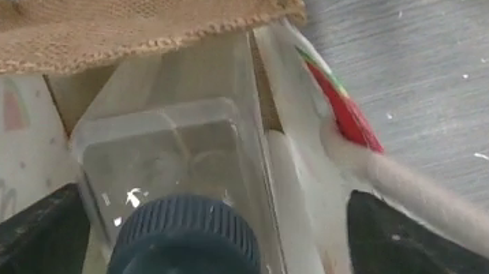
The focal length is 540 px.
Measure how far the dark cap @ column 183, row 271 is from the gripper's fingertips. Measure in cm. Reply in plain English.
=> The dark cap @ column 183, row 271 lies roughly 4 centimeters from the fingertips.
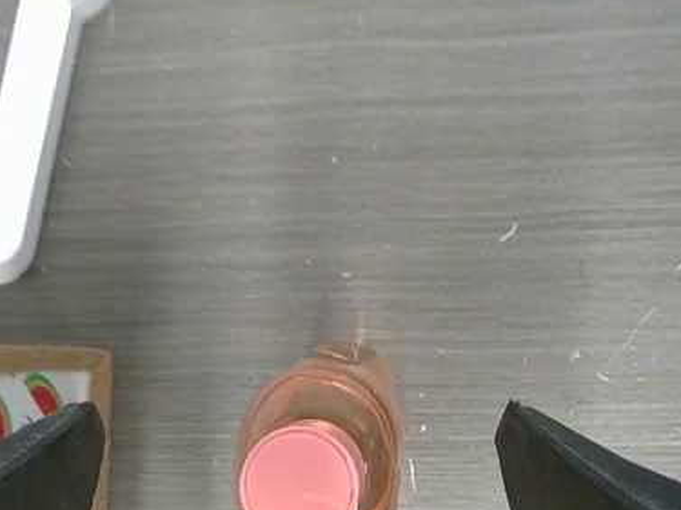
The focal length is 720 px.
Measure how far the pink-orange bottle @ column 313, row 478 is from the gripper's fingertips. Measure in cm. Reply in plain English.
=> The pink-orange bottle @ column 313, row 478 lies roughly 4 centimeters from the fingertips.
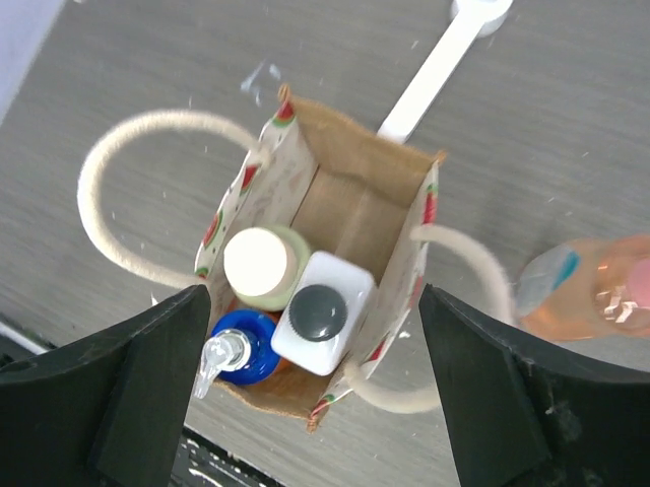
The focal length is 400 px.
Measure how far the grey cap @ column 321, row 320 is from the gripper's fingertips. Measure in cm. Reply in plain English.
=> The grey cap @ column 321, row 320 lies roughly 10 centimeters from the fingertips.
